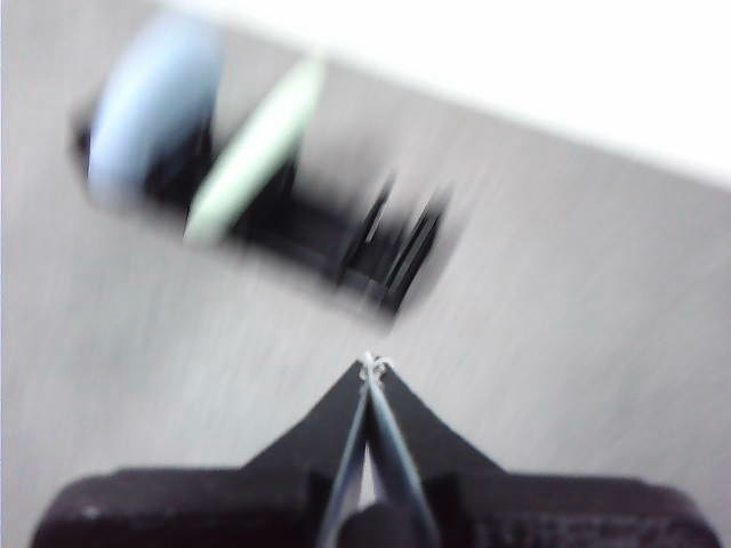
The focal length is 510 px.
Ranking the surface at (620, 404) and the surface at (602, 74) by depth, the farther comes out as the surface at (602, 74).
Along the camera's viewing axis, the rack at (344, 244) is 22.3 inches out.
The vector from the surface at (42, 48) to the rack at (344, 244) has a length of 22.5 inches.
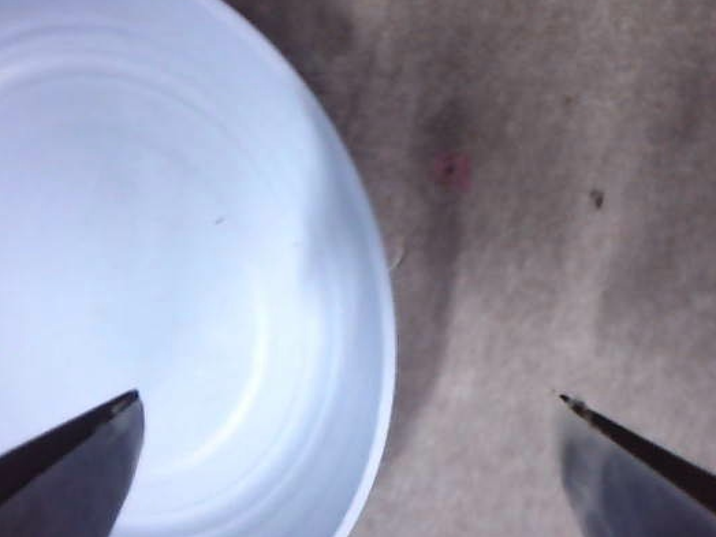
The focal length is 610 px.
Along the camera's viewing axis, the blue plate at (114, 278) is 7.7 inches out.
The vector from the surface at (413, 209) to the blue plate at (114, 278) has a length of 3.8 inches.
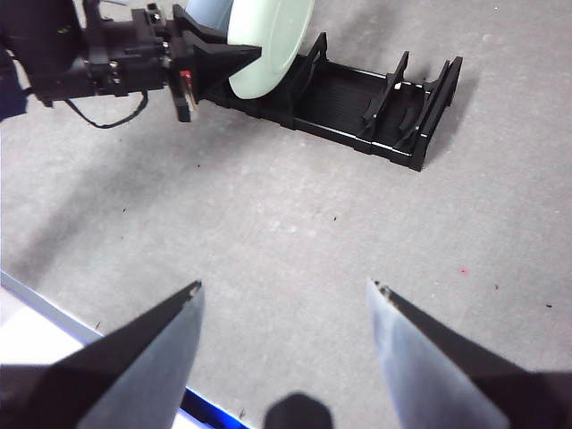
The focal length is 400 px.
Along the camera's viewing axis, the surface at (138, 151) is 24.0 inches out.
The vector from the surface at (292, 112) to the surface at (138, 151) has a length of 9.7 inches.
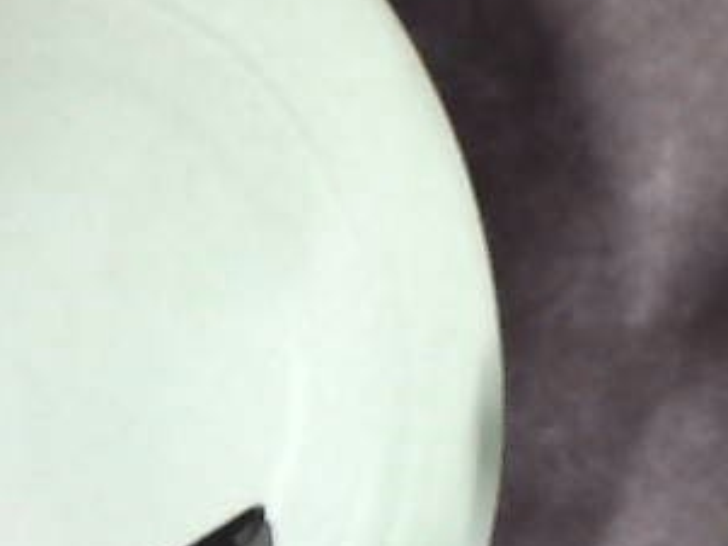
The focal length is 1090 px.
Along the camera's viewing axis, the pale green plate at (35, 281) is 8.4 inches out.
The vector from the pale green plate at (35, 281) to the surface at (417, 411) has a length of 3.2 inches.
